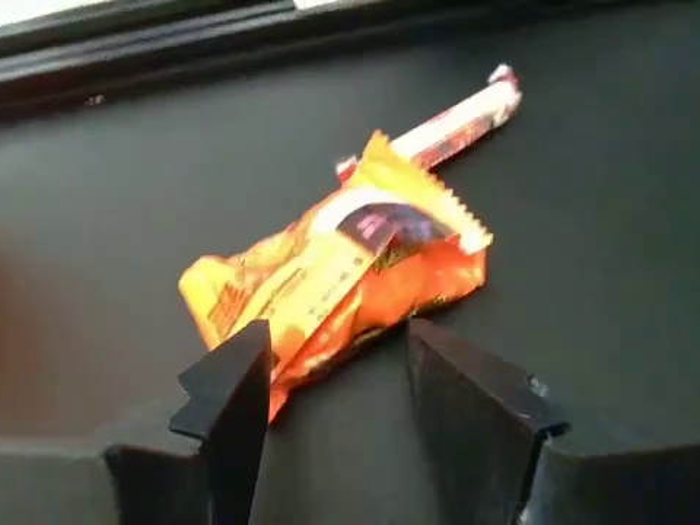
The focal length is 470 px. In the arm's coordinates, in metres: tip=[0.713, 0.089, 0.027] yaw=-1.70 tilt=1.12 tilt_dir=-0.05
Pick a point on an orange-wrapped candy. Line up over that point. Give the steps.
Orange-wrapped candy: pixel (328, 279)
Going straight down, the gripper lands at: (344, 366)
Error right in the picture ≈ -0.001 m
Error up in the picture ≈ 0.017 m
Picture right, in the arm's axes = (cos(yaw), sin(yaw)) = (cos(-1.70), sin(-1.70)) = (-0.129, -0.992)
Picture up, in the arm's axes = (-sin(yaw), cos(yaw)) = (0.992, -0.129)
Move = error right × picture right + error up × picture up = -0.001 × (-0.129, -0.992) + 0.017 × (0.992, -0.129) = (0.017, -0.001) m
Goal = tip + move = (0.713, 0.089) + (0.017, -0.001) = (0.730, 0.088) m
Length of the move = √(0.017² + (-0.001)²) = 0.017 m
Already lined up (within 0.02 m)? 0.017 < 0.02, so yes
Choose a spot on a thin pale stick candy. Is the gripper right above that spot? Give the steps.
Thin pale stick candy: pixel (454, 126)
Going straight down, the gripper lands at: (344, 366)
Error right in the picture ≈ 0.045 m
Error up in the picture ≈ 0.083 m
Picture right, in the arm's axes = (cos(yaw), sin(yaw)) = (cos(-1.70), sin(-1.70)) = (-0.129, -0.992)
Picture up, in the arm's axes = (-sin(yaw), cos(yaw)) = (0.992, -0.129)
Move = error right × picture right + error up × picture up = 0.045 × (-0.129, -0.992) + 0.083 × (0.992, -0.129) = (0.077, -0.055) m
Goal = tip + move = (0.713, 0.089) + (0.077, -0.055) = (0.790, 0.034) m
Length of the move = √(0.077² + (-0.055)²) = 0.095 m
Lined up (within 0.02 m)? 0.095 ≥ 0.02, so no
